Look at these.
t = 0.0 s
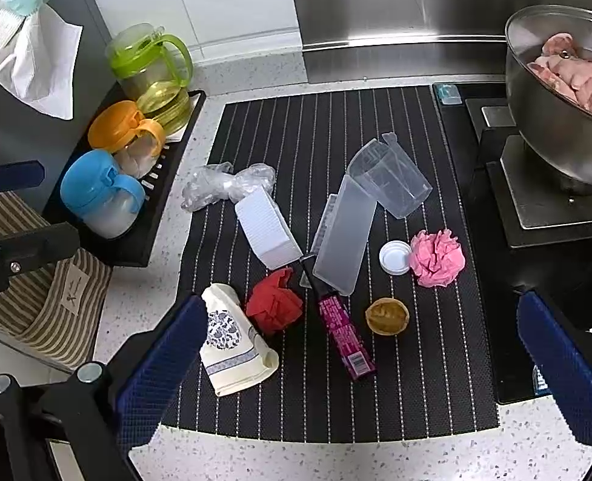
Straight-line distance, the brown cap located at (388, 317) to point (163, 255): 25.7 cm.
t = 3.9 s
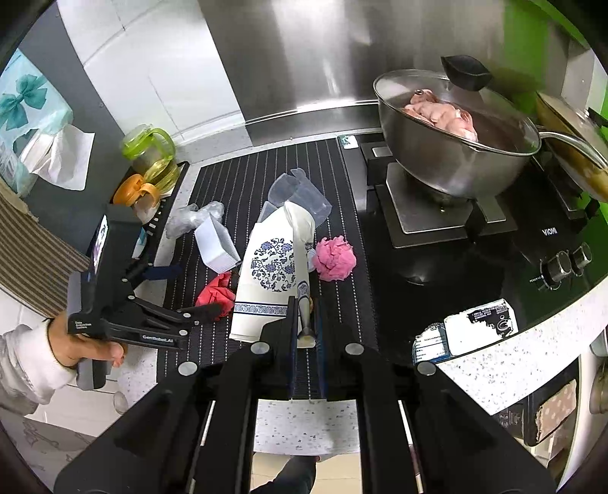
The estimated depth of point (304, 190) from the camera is 29.5 cm.
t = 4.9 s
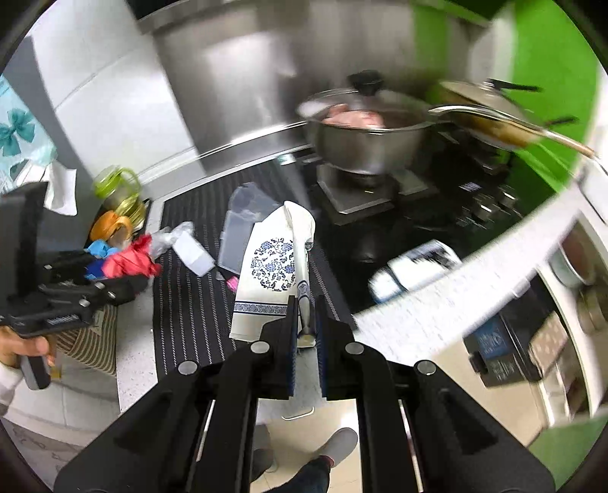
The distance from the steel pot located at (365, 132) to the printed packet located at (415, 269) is 20.1 cm.
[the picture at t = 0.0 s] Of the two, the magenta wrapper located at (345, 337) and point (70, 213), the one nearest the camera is the magenta wrapper located at (345, 337).
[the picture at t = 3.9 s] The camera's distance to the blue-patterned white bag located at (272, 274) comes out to 16.3 cm.
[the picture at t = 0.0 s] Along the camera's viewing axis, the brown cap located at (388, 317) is 31.4 cm out.
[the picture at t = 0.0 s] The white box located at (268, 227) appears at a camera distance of 34.5 cm.
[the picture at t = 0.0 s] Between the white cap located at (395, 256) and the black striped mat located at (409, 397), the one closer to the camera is the black striped mat.
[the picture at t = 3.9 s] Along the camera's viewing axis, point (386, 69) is 32.8 cm out.
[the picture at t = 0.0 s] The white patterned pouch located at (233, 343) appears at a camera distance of 33.6 cm.
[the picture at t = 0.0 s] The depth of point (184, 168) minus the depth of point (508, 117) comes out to 8.7 cm.
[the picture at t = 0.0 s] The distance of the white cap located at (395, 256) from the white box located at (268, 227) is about 12.2 cm.
